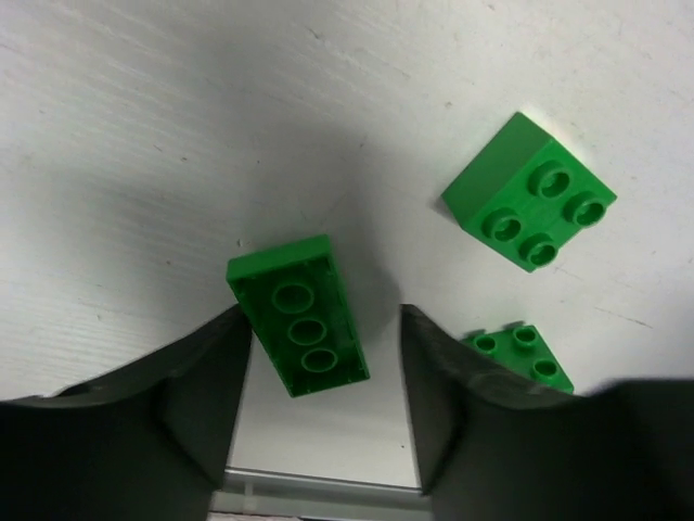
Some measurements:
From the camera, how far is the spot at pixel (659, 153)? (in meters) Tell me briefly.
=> In camera coordinates, the spot at pixel (659, 153) has a depth of 0.131 meters.
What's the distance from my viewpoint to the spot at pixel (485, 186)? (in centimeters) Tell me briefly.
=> The depth of the spot at pixel (485, 186) is 11.6 centimeters.
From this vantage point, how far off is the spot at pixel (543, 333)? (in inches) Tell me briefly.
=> Measured from the camera, the spot at pixel (543, 333) is 7.1 inches away.
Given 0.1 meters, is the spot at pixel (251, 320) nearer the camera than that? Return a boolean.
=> false
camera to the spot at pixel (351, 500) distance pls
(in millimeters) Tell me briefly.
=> The depth of the spot at pixel (351, 500) is 260 millimeters.
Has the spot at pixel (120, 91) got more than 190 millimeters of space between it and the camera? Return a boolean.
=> false
